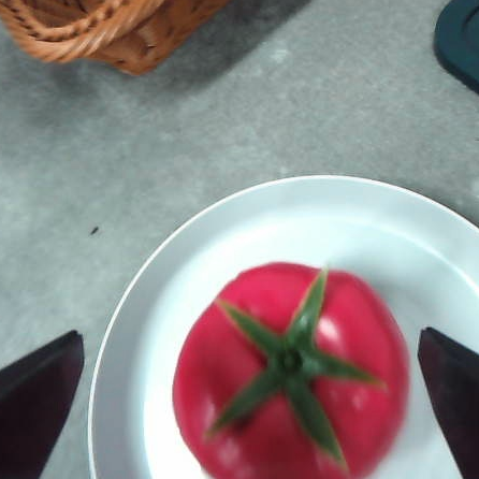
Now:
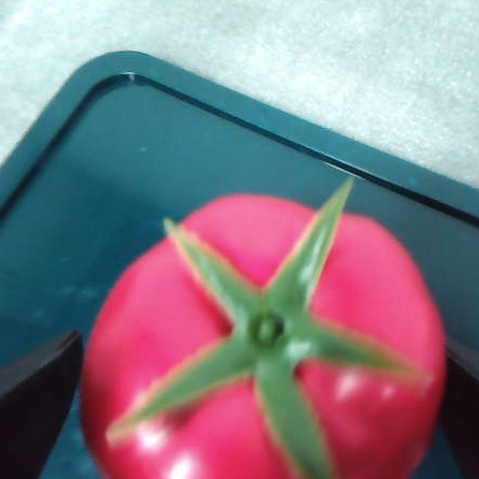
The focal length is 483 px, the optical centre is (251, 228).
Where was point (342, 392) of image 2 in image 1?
moved
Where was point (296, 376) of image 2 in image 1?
moved
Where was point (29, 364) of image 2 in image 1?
on the gripper
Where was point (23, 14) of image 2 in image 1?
out of view
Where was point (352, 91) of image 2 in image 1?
out of view
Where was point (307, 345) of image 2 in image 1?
moved
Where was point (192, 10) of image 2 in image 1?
out of view
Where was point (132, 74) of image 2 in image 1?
out of view
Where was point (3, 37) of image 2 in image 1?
out of view
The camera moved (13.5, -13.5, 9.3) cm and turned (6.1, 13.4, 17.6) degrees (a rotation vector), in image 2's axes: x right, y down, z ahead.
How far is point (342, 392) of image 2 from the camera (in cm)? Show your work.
In image 1: it moved, so can't triangulate
Estimated depth: about 8.0 cm
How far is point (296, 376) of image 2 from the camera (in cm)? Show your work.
In image 1: it moved, so can't triangulate
Estimated depth: about 8.2 cm
